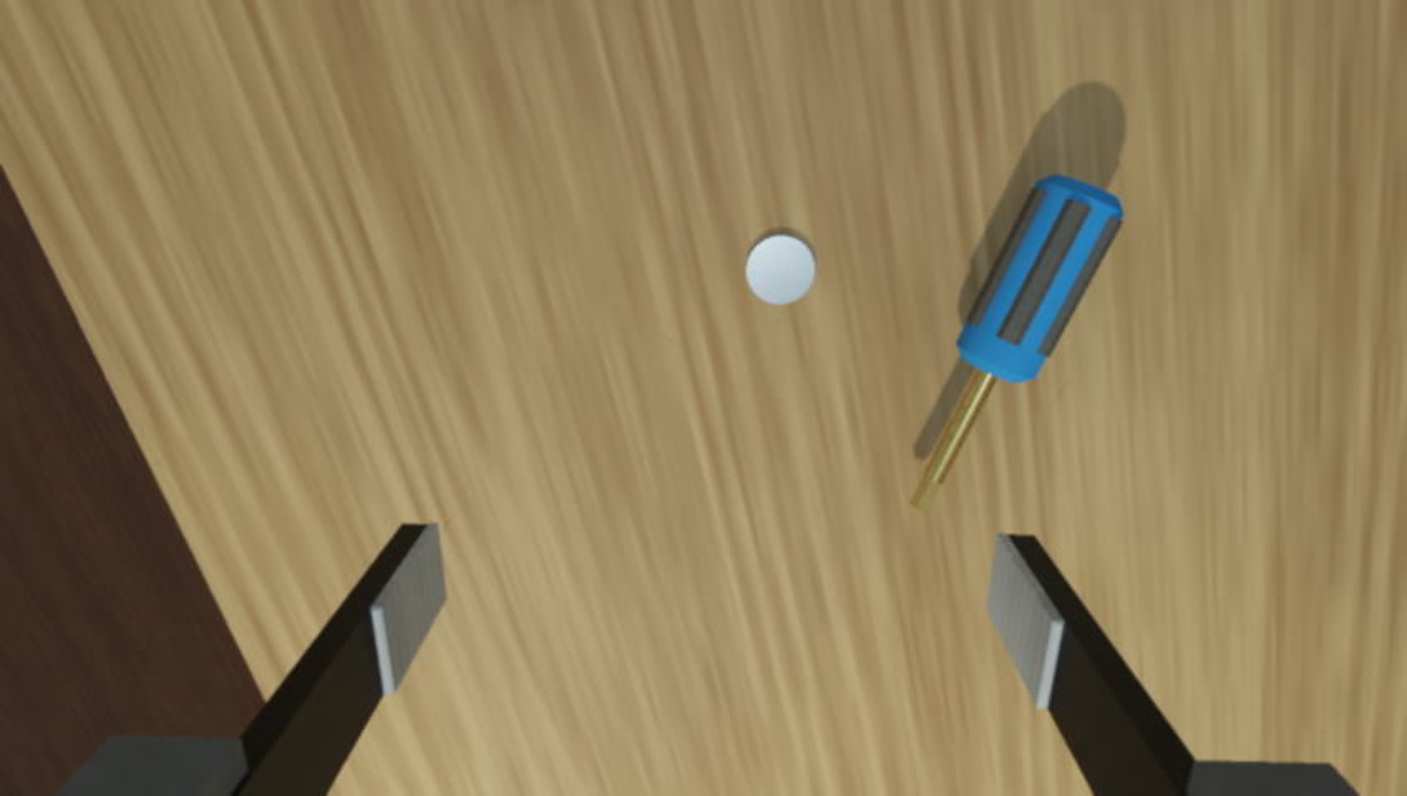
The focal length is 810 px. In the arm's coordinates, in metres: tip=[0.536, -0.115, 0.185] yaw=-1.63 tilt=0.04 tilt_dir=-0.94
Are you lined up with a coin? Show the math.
Coin: pixel (780, 269)
Going straight down, the gripper lands at: (706, 397)
Error right in the image ≈ 0.021 m
Error up in the image ≈ 0.039 m
Image right, in the arm's axes = (cos(yaw), sin(yaw)) = (cos(-1.63), sin(-1.63)) = (-0.059, -0.998)
Image up, in the arm's axes = (-sin(yaw), cos(yaw)) = (0.998, -0.059)
Move = error right × image right + error up × image up = 0.021 × (-0.059, -0.998) + 0.039 × (0.998, -0.059) = (0.038, -0.023) m
Goal = tip + move = (0.536, -0.115) + (0.038, -0.023) = (0.574, -0.138) m
Distance to move = √(0.038² + (-0.023)²) = 0.044 m
Lined up (within 0.02 m)? 0.044 ≥ 0.02, so no
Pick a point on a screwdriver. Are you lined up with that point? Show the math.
Screwdriver: pixel (1027, 300)
Going straight down, the gripper lands at: (706, 397)
Error right in the image ≈ 0.082 m
Error up in the image ≈ 0.035 m
Image right, in the arm's axes = (cos(yaw), sin(yaw)) = (cos(-1.63), sin(-1.63)) = (-0.059, -0.998)
Image up, in the arm's axes = (-sin(yaw), cos(yaw)) = (0.998, -0.059)
Move = error right × image right + error up × image up = 0.082 × (-0.059, -0.998) + 0.035 × (0.998, -0.059) = (0.030, -0.084) m
Goal = tip + move = (0.536, -0.115) + (0.030, -0.084) = (0.566, -0.199) m
Distance to move = √(0.030² + (-0.084)²) = 0.089 m
Lined up (within 0.02 m)? 0.089 ≥ 0.02, so no
